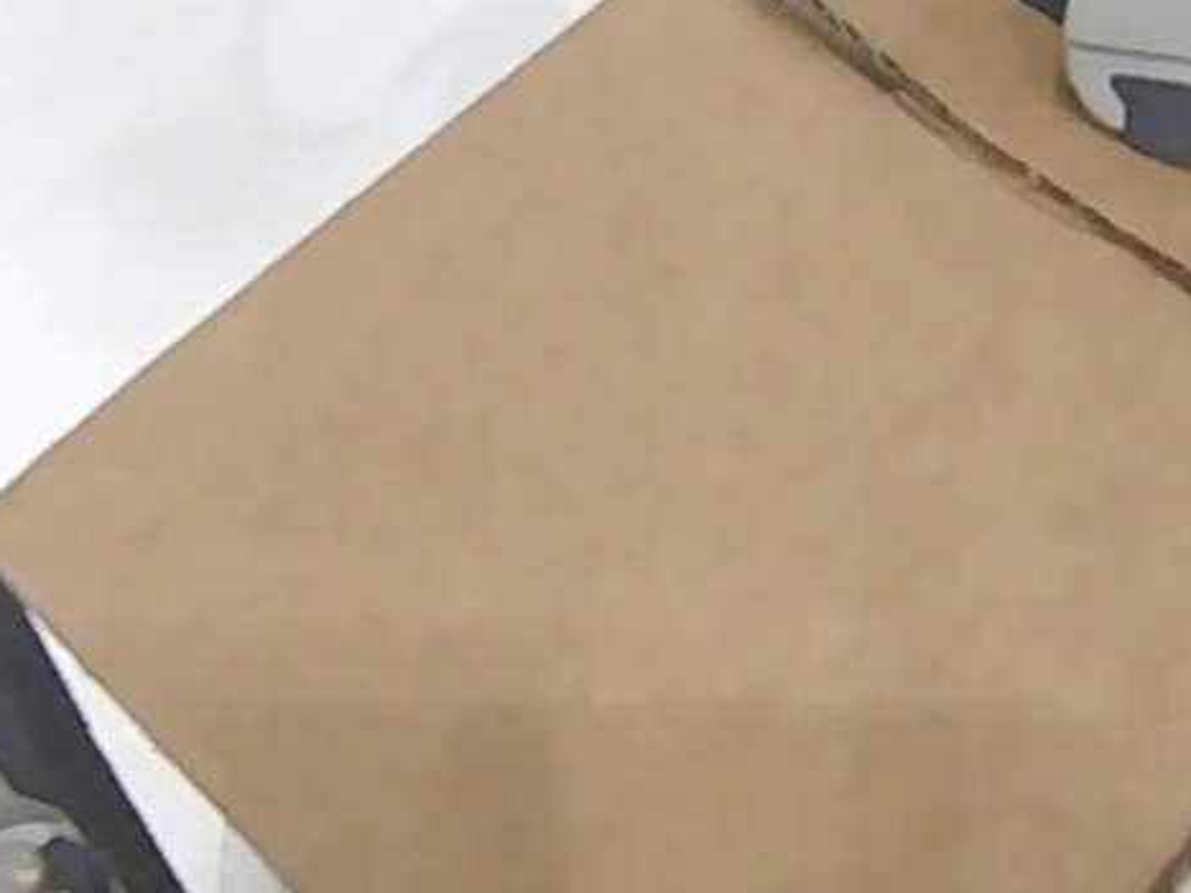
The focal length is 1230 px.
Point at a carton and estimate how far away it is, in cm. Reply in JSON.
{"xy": [687, 412], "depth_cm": 9.3}
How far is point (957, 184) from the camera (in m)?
0.102
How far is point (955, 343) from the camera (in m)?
0.096
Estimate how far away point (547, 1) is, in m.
0.215
